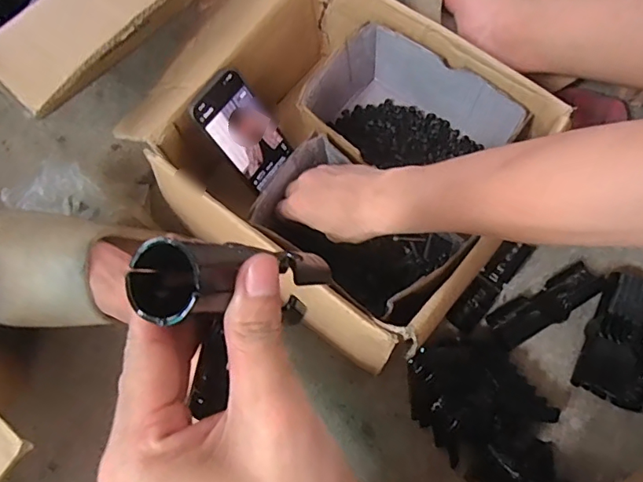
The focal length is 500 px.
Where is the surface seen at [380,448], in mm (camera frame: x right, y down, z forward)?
(61, 214, 519)

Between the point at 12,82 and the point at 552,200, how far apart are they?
517 mm

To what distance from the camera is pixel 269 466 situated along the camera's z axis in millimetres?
169

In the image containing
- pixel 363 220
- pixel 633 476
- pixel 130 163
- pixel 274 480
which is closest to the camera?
pixel 274 480

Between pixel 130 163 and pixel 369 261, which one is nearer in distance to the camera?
pixel 369 261

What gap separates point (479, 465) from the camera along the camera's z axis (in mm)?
503

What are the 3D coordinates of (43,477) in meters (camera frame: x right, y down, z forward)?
(-0.283, 0.242, 0.514)

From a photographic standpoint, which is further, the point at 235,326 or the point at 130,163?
the point at 130,163

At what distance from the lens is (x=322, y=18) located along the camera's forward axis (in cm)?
62.6

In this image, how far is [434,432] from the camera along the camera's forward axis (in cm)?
51.1

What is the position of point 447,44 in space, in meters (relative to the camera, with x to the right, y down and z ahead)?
(0.134, -0.209, 0.535)

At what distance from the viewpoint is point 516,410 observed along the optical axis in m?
0.49

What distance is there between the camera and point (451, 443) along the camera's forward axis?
1.616 feet

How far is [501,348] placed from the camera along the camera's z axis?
20.54 inches

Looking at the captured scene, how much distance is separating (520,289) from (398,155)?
208 millimetres

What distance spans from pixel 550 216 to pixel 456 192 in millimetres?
67

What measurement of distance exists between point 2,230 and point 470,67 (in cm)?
48.4

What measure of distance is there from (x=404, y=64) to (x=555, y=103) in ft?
0.59

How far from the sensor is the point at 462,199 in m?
0.37

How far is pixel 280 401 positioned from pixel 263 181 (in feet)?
1.42

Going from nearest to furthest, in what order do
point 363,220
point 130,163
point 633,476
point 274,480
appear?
point 274,480, point 363,220, point 633,476, point 130,163

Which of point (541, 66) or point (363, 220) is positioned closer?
point (363, 220)

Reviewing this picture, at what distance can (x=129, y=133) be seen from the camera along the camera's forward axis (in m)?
0.54
